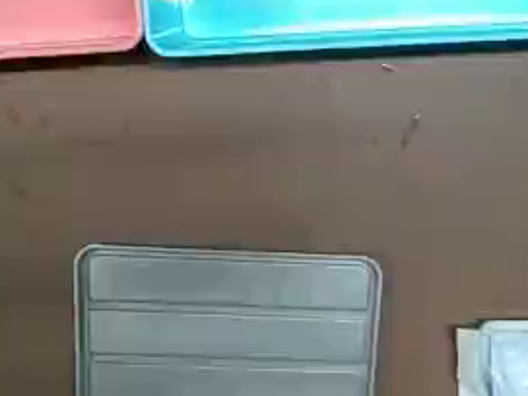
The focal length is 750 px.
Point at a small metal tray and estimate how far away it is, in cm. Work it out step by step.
Location: (189, 334)
Opposite edges: (76, 332), (375, 341)
Apparent size = sqrt((375 - 76)^2 + (341 - 332)^2) = 299 px
Physical size: about 23.7 cm
Depth = focal length * physical size / apparent size = 750 * 23.7 / 299 = 59.4 cm
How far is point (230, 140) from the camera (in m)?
0.561
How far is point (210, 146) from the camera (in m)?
0.562
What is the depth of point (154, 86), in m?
0.552
